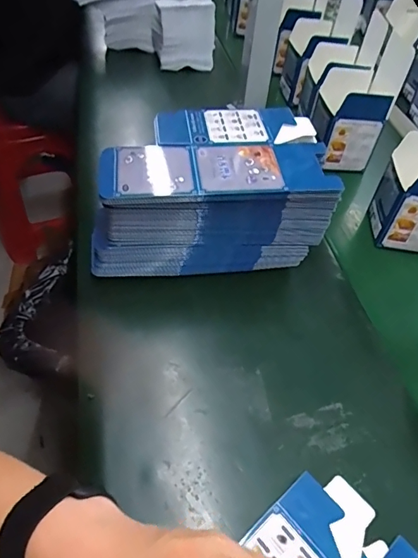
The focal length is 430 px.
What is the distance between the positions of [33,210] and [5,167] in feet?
1.29

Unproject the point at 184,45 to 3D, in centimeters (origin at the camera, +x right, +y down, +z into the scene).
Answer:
(-4.4, -42.4, 78.8)

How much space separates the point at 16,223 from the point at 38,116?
0.31 meters

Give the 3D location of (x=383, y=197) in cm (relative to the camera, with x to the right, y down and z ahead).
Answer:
(22.9, -10.8, 56.8)

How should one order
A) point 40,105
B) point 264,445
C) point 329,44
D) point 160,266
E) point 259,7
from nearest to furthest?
point 264,445
point 160,266
point 259,7
point 329,44
point 40,105

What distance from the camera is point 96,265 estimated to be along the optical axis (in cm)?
47.9

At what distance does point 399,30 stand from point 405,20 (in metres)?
0.02

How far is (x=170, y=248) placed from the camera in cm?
47.7

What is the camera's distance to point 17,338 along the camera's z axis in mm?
671

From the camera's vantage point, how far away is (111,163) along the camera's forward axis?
1.435 feet

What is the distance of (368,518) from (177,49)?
77.7cm

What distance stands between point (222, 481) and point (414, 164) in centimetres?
43.7

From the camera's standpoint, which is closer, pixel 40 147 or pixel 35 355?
pixel 35 355

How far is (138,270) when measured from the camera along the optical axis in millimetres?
489

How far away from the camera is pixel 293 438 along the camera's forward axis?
391mm

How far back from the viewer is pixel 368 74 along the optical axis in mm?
634

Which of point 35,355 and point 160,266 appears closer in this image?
point 160,266

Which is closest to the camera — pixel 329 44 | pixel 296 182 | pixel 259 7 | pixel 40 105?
pixel 296 182

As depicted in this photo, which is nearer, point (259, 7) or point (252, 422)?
point (252, 422)

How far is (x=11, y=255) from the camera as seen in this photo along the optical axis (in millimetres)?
1295

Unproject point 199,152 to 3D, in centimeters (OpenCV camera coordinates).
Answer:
(-1.0, -13.2, 45.1)

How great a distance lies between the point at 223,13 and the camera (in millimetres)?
1088

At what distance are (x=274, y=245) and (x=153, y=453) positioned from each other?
0.821 feet
